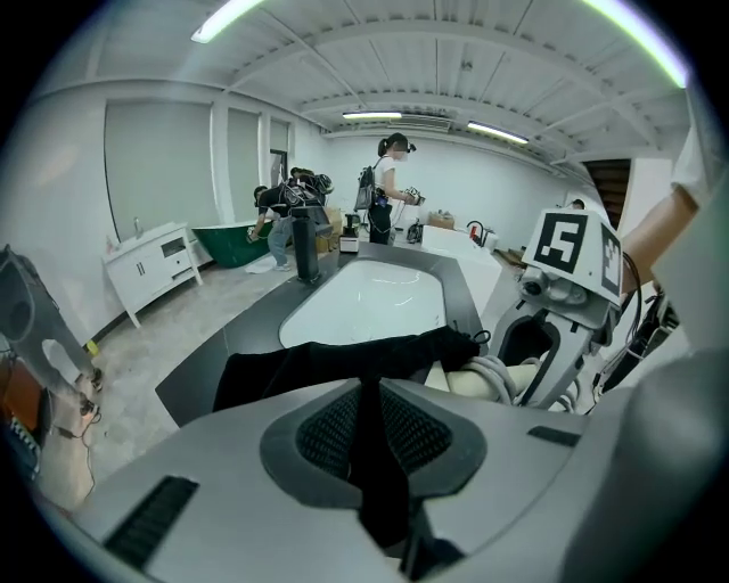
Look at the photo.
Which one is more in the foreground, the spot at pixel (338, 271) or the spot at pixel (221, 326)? the spot at pixel (338, 271)
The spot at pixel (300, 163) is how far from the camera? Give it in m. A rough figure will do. 3.2 m
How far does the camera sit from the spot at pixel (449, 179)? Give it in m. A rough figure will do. 3.6 m
